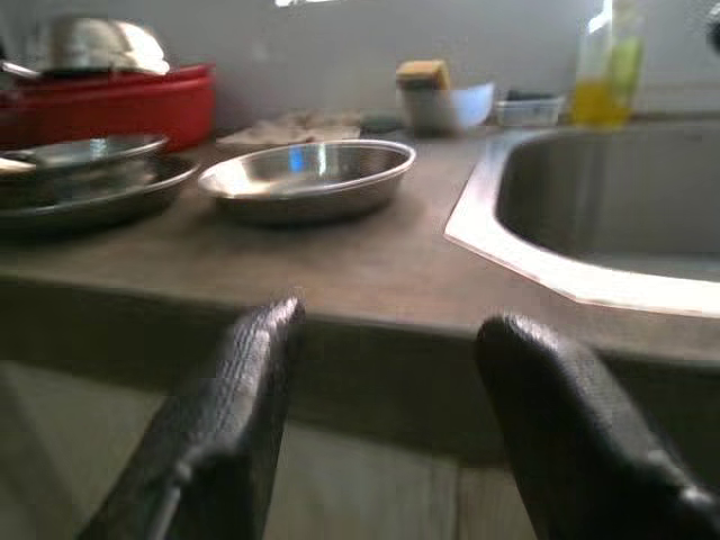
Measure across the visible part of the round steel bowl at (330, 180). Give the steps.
Real size ≈ 13.7 cm
Edges: (207, 192), (403, 174)
Size in pixels = √((403 − 207)² + (192 − 174)²) = 197 px
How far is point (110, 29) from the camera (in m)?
0.606
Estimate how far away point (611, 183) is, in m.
0.589
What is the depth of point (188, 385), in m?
0.066
